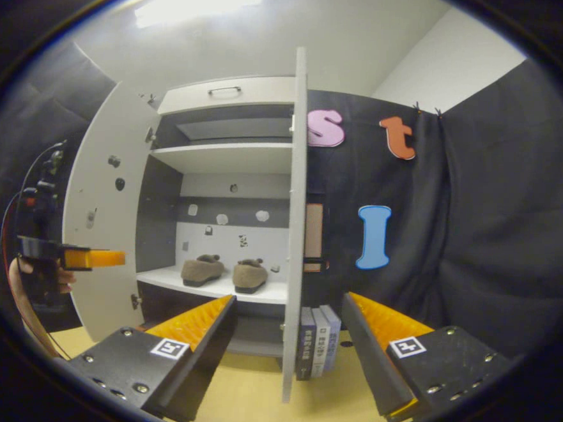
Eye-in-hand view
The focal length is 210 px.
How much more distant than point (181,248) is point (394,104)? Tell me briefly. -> I'd say 6 inches.
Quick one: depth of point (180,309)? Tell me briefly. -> Roughly 26 inches from the viewpoint.
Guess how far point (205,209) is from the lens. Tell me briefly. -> About 32 inches from the camera.
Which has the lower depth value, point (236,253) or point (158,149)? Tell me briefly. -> That would be point (158,149).
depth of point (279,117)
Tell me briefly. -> Depth: 25 inches.
